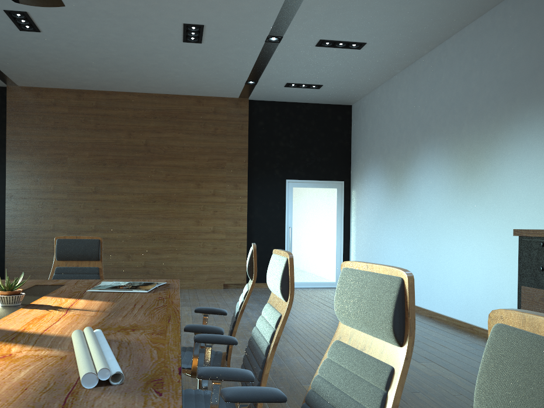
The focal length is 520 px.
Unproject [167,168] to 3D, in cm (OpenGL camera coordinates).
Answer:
(-198, 67, -987)

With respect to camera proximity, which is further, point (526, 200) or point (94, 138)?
point (94, 138)

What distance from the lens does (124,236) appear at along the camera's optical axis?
31.7 ft

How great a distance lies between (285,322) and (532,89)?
438 centimetres

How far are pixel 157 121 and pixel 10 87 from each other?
8.74ft

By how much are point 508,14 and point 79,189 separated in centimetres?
743

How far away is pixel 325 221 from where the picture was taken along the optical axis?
10.5 metres

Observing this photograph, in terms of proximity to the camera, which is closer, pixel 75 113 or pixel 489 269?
pixel 489 269

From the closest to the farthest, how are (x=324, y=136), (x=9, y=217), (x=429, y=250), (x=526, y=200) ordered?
(x=526, y=200)
(x=429, y=250)
(x=9, y=217)
(x=324, y=136)

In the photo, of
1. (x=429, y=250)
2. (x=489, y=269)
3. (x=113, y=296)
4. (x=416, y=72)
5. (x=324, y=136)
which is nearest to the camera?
(x=113, y=296)

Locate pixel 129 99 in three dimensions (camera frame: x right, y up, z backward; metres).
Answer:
(-2.68, 1.97, -9.79)

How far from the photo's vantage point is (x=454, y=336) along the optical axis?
5891mm

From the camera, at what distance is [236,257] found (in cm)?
1003

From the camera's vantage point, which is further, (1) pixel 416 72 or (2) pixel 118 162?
(2) pixel 118 162

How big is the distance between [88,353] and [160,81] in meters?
8.09

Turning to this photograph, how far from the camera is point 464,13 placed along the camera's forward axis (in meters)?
6.14

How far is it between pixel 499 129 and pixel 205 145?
18.6ft

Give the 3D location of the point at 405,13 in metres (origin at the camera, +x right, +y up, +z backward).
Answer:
(1.54, 2.20, -6.14)

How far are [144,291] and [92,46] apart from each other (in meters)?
5.24

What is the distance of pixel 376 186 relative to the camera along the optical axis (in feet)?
30.4

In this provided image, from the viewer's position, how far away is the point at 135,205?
9.73 meters

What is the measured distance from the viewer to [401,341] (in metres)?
1.35

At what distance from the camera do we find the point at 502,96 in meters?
5.75
